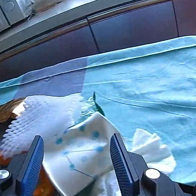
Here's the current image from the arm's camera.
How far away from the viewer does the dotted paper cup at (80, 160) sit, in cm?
It's about 15.5 centimetres away.
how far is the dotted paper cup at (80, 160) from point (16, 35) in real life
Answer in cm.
Somewhere around 59.2 centimetres.
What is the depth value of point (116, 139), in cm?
Around 11.2 centimetres.
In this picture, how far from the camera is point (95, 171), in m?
0.153 metres or so.
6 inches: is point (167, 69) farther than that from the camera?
yes
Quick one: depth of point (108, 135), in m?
That's 0.166 metres.
